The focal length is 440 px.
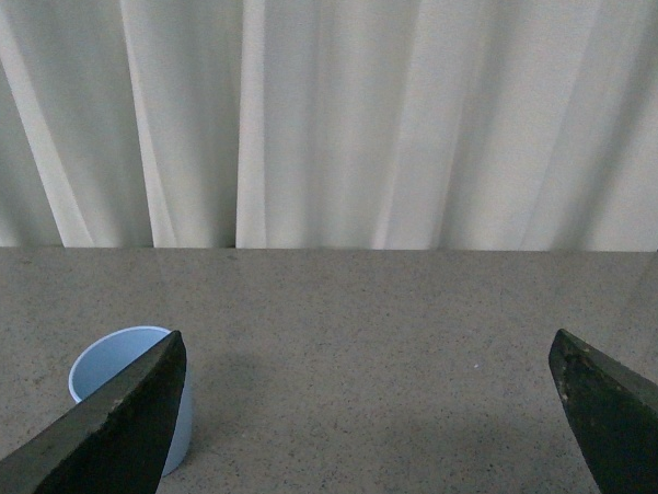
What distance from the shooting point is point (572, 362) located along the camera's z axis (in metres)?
0.09

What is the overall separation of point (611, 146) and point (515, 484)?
0.49 meters

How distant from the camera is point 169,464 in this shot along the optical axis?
33.5 centimetres

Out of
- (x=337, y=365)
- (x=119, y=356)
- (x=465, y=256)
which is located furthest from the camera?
(x=465, y=256)

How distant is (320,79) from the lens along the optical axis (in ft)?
1.79

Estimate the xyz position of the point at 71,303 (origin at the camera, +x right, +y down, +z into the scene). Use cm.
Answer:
(-31.6, 7.0, 52.6)

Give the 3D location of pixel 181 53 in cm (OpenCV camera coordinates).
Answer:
(-17.2, -22.5, 50.6)

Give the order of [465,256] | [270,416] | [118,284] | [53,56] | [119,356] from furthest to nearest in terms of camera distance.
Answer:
[465,256]
[118,284]
[53,56]
[270,416]
[119,356]

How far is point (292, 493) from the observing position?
1.090ft

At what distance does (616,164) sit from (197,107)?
0.58 m

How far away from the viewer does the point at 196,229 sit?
63.7 cm

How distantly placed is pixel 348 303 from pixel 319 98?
26.2 cm

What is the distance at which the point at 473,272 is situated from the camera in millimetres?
615

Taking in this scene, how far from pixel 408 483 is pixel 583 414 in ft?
0.97

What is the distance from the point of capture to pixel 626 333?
0.51m

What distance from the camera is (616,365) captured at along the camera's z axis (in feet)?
0.28

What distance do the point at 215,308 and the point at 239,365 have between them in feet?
0.34

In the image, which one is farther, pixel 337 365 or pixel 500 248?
pixel 500 248

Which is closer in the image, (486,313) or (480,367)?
(480,367)

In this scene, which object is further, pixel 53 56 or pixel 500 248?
pixel 500 248

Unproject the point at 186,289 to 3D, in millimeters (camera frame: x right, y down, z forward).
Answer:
(-184, 55, 559)

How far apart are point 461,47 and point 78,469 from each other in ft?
1.83

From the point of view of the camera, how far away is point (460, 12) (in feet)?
1.61
